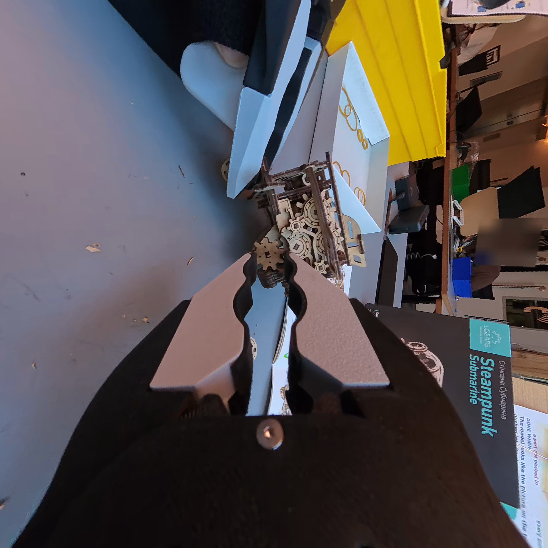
nearest to cam (the dark box at (462, 394)|the white tray at (352, 133)) = The dark box.
deeper of pixel (493, 187) and pixel (286, 193) = Pixel (493, 187).
dist the white tray at (352, 133) to the dark box at (462, 394) = 39.2 cm.
lens-to-pixel (399, 395) distance = 6.1 cm.
direct distance pixel (547, 326)–pixel (324, 298) = 489.1 cm.
